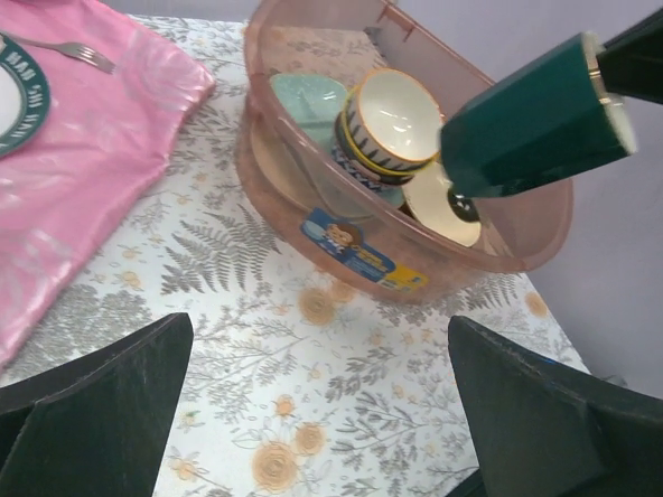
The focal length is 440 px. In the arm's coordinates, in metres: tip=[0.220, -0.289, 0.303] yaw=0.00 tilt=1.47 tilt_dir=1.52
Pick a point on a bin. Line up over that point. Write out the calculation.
Bin: at (421, 252)
Spot straight below the gripper: (169, 461)
Offset right in the picture ≈ 0.170 m
Offset up in the picture ≈ 0.175 m
Picture right, in the arm's axes = (cos(yaw), sin(yaw)) = (cos(0.00), sin(0.00)) = (1.000, 0.000)
Picture up, in the arm's axes = (-sin(yaw), cos(yaw)) = (0.000, 1.000)
Move = offset right * picture right + offset up * picture up = 0.170 * (1.000, 0.000) + 0.175 * (0.000, 1.000) = (0.170, 0.175) m
Target = tip + move = (0.220, -0.289) + (0.170, 0.175) = (0.390, -0.114) m
Distance to move = sqrt(0.170^2 + 0.175^2) = 0.244 m
Lined up before moving (within 0.02 m)? 0.244 >= 0.02, so no
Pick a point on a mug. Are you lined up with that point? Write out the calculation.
Mug: at (533, 118)
Spot straight below the gripper: (169, 461)
Offset right in the picture ≈ 0.136 m
Offset up in the picture ≈ 0.164 m
Picture right, in the arm's axes = (cos(yaw), sin(yaw)) = (cos(0.00), sin(0.00)) = (1.000, 0.000)
Picture up, in the arm's axes = (-sin(yaw), cos(yaw)) = (0.000, 1.000)
Move = offset right * picture right + offset up * picture up = 0.136 * (1.000, 0.000) + 0.164 * (0.000, 1.000) = (0.136, 0.164) m
Target = tip + move = (0.220, -0.289) + (0.136, 0.164) = (0.356, -0.125) m
Distance to move = sqrt(0.136^2 + 0.164^2) = 0.213 m
Lined up (within 0.02 m)? 0.213 >= 0.02, so no
